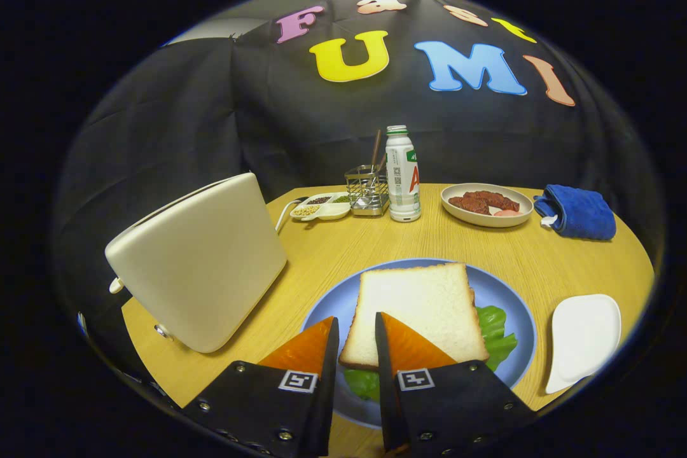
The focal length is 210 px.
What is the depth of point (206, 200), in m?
0.163
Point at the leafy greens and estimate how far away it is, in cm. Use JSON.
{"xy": [495, 333], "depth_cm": 13.0}
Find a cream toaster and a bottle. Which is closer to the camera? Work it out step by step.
Cream toaster: pixel (197, 261), depth ≈ 15.4 cm
Bottle: pixel (402, 175), depth ≈ 35.0 cm
Depths: 15.4 < 35.0
Closer to the camera: cream toaster
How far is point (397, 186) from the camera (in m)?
0.366
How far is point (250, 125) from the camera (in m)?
0.710
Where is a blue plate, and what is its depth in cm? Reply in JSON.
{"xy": [520, 305], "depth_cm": 14.2}
